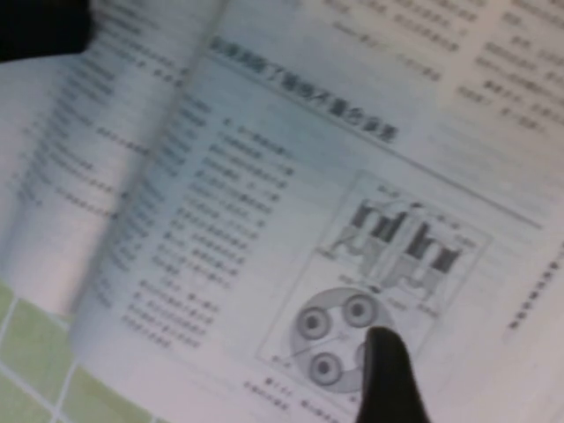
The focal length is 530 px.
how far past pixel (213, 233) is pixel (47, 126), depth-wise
about 44 mm
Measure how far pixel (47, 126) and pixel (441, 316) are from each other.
about 183 mm
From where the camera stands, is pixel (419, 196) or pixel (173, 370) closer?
pixel (419, 196)
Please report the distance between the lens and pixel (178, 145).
about 205 mm
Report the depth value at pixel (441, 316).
about 180 mm
